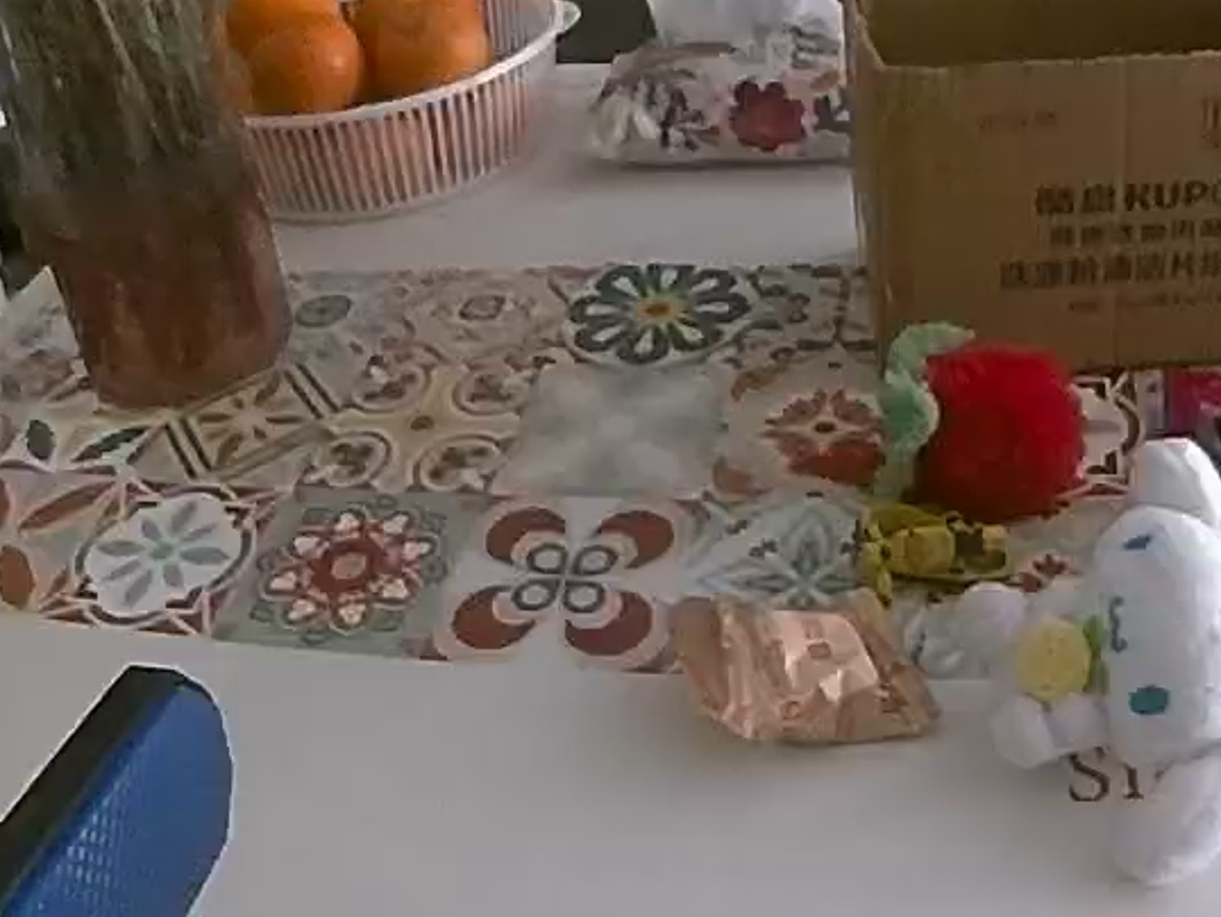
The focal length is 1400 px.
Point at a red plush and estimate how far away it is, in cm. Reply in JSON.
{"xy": [1001, 457], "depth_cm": 52.2}
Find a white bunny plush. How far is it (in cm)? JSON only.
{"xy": [1140, 661], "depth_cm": 39.5}
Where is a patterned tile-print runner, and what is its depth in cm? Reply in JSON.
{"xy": [536, 457], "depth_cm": 60.3}
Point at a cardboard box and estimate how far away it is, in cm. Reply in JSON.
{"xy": [1104, 160], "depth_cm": 57.0}
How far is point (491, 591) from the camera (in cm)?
52.7
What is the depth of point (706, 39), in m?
0.852
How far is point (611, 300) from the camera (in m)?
0.717
